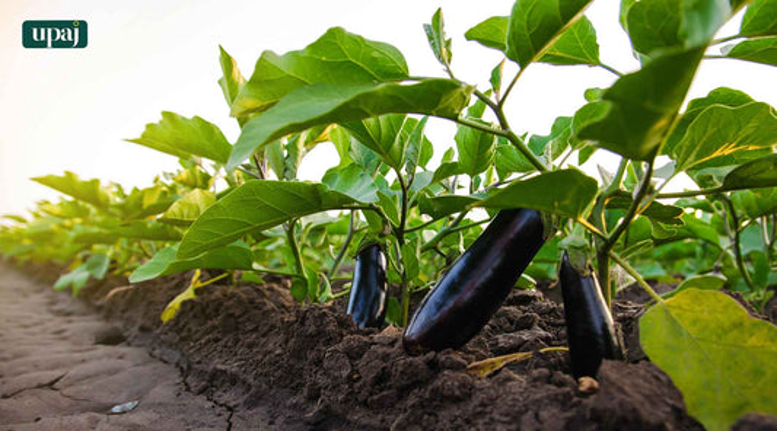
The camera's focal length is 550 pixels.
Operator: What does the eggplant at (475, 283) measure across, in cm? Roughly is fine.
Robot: 6
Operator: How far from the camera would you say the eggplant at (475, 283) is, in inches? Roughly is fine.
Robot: 19
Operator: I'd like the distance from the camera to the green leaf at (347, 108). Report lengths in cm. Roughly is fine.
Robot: 39
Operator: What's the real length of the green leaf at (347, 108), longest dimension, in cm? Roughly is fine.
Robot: 16
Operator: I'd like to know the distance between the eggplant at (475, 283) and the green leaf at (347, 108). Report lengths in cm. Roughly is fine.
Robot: 19
